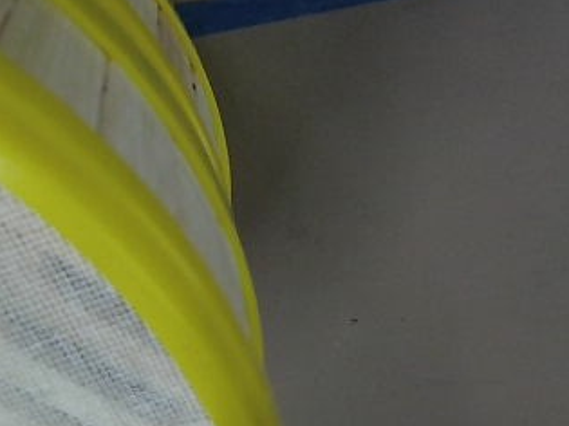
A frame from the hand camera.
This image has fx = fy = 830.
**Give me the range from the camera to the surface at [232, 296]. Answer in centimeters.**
13.3 centimeters

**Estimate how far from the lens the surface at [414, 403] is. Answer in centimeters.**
29.8 centimeters

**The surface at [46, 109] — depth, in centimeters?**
10.6 centimeters

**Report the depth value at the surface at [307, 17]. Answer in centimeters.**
22.6 centimeters

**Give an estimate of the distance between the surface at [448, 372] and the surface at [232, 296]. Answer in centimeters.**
17.8 centimeters

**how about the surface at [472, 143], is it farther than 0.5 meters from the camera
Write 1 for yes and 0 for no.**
0

